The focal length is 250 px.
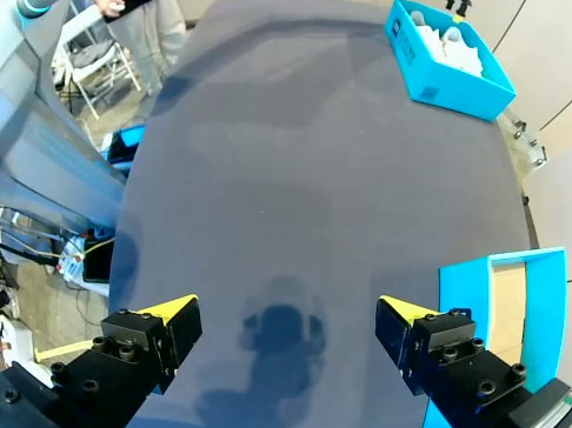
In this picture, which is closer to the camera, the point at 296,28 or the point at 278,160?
the point at 278,160

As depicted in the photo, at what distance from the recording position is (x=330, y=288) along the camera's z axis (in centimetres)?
39.8

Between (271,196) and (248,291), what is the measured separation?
0.559ft

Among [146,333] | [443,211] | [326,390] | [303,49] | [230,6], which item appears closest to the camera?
[146,333]

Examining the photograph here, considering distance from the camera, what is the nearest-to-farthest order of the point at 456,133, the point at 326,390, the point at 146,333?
the point at 146,333
the point at 326,390
the point at 456,133

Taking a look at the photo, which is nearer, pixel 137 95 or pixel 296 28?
pixel 296 28

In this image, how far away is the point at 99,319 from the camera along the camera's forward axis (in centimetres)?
106.6

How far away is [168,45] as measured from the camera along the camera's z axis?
3.665 ft

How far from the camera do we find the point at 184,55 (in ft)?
1.89

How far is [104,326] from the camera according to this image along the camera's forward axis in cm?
6.4

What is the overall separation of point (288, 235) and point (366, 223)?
0.14 m

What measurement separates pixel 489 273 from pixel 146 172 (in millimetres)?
648

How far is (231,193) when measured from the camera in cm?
44.8

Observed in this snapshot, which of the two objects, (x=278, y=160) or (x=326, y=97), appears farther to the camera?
(x=326, y=97)

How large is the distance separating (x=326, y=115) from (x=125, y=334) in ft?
1.71

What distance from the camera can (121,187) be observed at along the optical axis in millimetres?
788

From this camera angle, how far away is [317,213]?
436 millimetres

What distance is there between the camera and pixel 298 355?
0.36 metres

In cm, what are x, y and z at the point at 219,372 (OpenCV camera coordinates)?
(-11.6, 27.4, 35.5)

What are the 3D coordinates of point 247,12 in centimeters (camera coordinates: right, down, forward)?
(-13.7, -70.4, 64.6)

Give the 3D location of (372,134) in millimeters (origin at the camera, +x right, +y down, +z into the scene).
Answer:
(183, -168, 484)

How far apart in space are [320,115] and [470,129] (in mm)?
414
